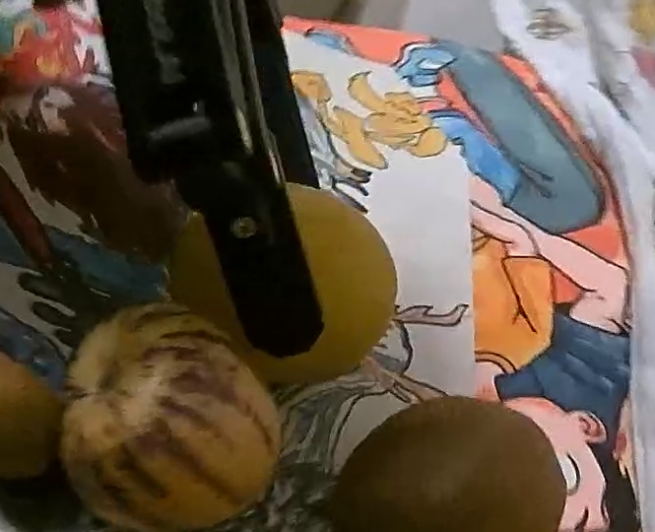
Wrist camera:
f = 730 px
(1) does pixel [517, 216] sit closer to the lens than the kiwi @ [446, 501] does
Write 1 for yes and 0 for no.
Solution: 0
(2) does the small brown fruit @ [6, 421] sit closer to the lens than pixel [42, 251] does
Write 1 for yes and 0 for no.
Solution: 1
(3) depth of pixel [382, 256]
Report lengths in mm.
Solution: 197 mm, roughly.
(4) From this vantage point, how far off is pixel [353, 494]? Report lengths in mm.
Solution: Close to 177 mm.
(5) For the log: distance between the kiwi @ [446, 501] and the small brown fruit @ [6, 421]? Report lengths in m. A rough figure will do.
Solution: About 0.11 m apart.
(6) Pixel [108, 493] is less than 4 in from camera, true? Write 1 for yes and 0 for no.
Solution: 0
